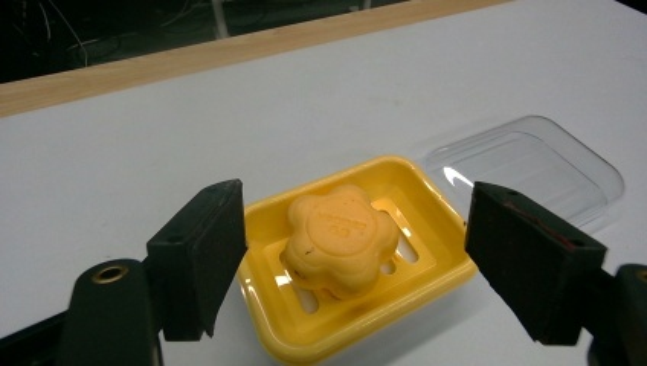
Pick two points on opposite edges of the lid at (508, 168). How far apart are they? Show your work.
Actual span ≈ 16.3 cm
Opposite edges: (420, 158), (623, 181)
Span in pixels = sqrt((623 - 420)^2 + (181 - 158)^2) = 204 px
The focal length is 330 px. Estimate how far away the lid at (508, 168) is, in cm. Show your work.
Distance from the camera = focal length * actual span / span in pixels = 330 * 16.3 / 204 = 26.4 cm
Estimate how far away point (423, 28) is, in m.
0.405
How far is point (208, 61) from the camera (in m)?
0.368
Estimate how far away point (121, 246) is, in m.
0.215
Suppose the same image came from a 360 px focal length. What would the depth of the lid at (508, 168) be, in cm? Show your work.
Distance from the camera = focal length * actual span / span in pixels = 360 * 16.3 / 204 = 28.8 cm
